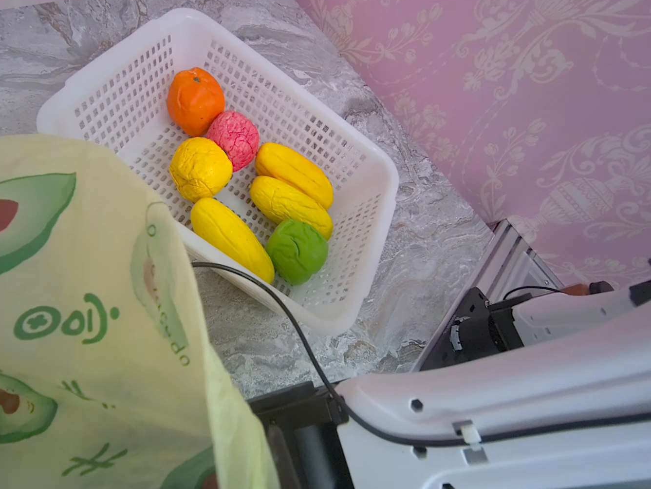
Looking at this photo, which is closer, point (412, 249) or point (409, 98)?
point (412, 249)

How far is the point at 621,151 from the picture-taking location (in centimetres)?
61.0

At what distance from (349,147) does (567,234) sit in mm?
492

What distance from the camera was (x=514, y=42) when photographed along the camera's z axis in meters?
0.616

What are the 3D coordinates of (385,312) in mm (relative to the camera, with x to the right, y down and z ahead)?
(83, 93, 501)

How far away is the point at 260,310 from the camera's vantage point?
400mm

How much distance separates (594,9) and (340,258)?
50.1cm

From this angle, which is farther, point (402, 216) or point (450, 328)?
point (402, 216)

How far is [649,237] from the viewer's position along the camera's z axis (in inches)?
25.39

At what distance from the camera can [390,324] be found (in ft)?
1.629

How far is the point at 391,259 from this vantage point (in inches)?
21.66

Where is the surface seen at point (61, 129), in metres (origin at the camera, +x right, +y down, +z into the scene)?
(-0.243, -0.100, 0.267)

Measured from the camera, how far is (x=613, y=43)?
0.560m

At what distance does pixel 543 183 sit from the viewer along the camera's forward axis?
688mm

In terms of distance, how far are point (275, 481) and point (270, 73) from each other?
444 millimetres

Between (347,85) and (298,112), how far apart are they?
27.2 centimetres

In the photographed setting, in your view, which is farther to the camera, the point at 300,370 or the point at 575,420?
the point at 300,370
